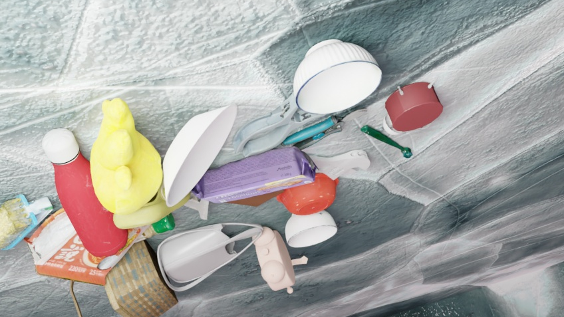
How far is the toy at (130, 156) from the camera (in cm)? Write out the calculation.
Opposite edges: (121, 99), (121, 214)
Real size across the view ≈ 15.2 cm
Apparent size = 214 − 99 = 115 px
Focal length ≈ 610 px
Depth = focal length × real size ÷ apparent size = 610 × 15.2 ÷ 115 = 80.6 cm
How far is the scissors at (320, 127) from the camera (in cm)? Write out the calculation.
Opposite edges: (287, 146), (365, 108)
Real size across the view ≈ 14.4 cm
Apparent size = √((365 − 287)² + (146 − 108)²) = 87 px
Depth = focal length × real size ÷ apparent size = 610 × 14.4 ÷ 87 = 101.0 cm
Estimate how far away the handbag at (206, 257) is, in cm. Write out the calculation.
Opposite edges: (168, 285), (259, 225)
Real size across the view ≈ 23.0 cm
Apparent size = √((259 − 168)² + (285 − 225)²) = 109 px
Depth = focal length × real size ÷ apparent size = 610 × 23.0 ÷ 109 = 128.7 cm
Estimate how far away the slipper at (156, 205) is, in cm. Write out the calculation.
Opposite edges: (129, 229), (187, 194)
Real size across the view ≈ 10.5 cm
Apparent size = √((187 − 129)² + (229 − 194)²) = 68 px
Depth = focal length × real size ÷ apparent size = 610 × 10.5 ÷ 68 = 94.2 cm
